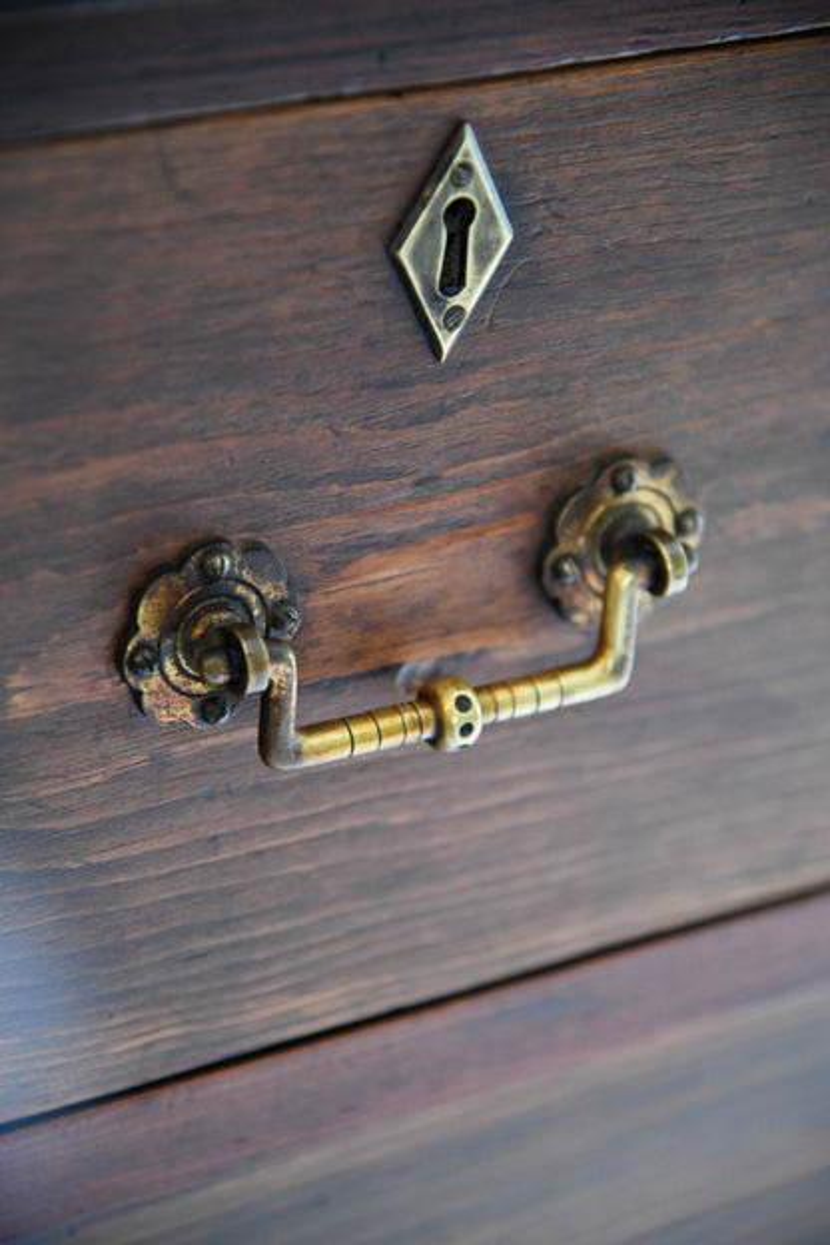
The estimate for the length of the keyhole escutcheon plate is 4.6 cm.
From the viewpoint of this photo, the aged brass hardware at 258,621 is 36.7 cm away.
Measured along its longest side, the aged brass hardware at 258,621 is about 11.7 cm.
